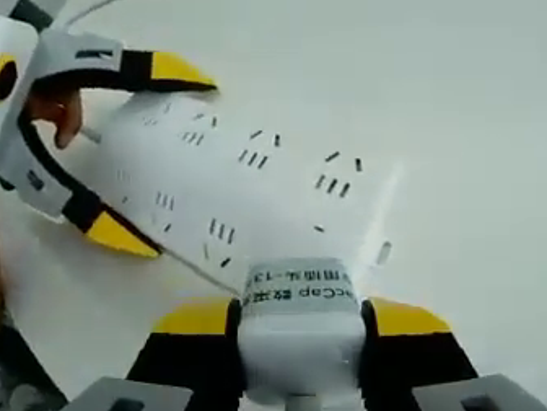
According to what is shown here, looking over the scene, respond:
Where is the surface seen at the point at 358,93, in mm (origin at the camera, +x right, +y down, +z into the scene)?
(49, -63, 185)

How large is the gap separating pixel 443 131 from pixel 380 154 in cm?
3.6

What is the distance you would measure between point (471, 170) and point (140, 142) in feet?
0.640

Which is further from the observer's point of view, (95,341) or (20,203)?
(20,203)

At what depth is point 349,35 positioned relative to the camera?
19.6cm

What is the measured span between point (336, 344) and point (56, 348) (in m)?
0.300

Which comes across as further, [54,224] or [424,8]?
[54,224]

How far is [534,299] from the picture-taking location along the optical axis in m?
0.125

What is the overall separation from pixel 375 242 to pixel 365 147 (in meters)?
0.051

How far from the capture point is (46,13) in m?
1.442

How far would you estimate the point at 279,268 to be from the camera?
113 mm

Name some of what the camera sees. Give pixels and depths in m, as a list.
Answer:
- white charger [300, 320]: 0.087 m

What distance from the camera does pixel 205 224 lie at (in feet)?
0.624

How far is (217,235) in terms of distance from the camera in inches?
7.37

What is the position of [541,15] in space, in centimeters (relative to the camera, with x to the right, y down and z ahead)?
(16.6, -11.2, 14.0)

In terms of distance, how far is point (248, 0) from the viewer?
0.243 meters

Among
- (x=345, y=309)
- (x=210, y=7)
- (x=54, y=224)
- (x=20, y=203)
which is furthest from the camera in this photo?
(x=20, y=203)

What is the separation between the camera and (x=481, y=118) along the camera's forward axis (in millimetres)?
152
